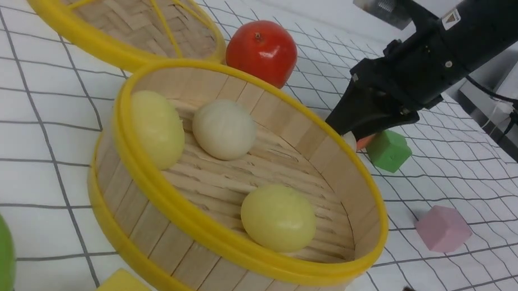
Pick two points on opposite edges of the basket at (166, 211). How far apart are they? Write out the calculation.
Physical size ≈ 19.0 cm
Edges: (108, 126), (361, 273)
Apparent size = sqrt((361 - 108)^2 + (273 - 126)^2) = 293 px
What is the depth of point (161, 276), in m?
0.31
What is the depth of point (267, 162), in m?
0.43
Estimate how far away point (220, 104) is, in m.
0.39
